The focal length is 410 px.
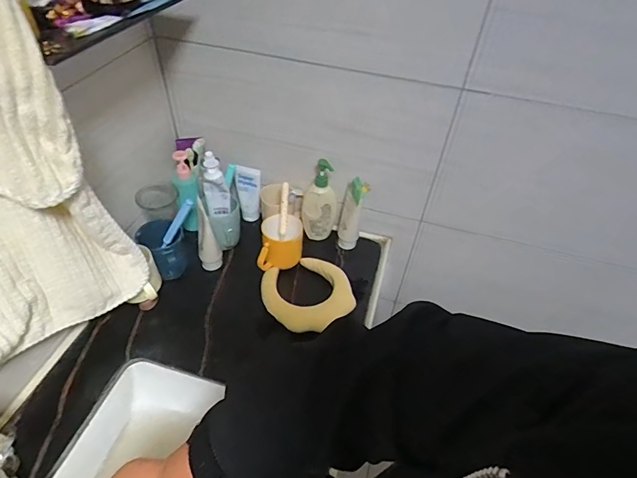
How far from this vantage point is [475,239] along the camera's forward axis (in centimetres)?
88.5

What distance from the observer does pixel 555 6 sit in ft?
2.144

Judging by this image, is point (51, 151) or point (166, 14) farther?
point (166, 14)

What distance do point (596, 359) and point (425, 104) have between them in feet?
1.754

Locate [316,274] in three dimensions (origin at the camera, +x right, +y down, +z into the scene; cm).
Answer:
(-0.5, 7.3, 85.1)

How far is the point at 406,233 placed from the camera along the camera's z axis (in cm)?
92.2

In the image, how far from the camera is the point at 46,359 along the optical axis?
674mm

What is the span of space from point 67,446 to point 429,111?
31.08 inches

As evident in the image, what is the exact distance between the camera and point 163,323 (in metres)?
0.834

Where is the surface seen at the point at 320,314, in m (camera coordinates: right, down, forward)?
(0.003, 0.139, 0.749)

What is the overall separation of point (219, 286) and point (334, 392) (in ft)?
1.668

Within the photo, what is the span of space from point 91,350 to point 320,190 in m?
0.513

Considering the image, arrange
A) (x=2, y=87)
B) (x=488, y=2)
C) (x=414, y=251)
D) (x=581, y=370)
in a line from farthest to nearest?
(x=414, y=251)
(x=488, y=2)
(x=2, y=87)
(x=581, y=370)

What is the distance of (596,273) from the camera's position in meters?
0.853

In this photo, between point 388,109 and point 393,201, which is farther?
point 393,201

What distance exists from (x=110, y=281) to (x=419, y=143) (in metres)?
0.590

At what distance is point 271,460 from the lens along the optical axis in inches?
23.86

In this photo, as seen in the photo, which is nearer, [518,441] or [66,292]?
[518,441]

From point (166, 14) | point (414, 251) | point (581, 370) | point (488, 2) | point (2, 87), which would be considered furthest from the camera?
point (414, 251)

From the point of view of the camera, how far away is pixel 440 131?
2.395ft

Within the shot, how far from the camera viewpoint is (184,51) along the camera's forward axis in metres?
0.791

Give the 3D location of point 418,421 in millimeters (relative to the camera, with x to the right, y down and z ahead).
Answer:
(79, 143, 319)

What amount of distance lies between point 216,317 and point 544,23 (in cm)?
79.2
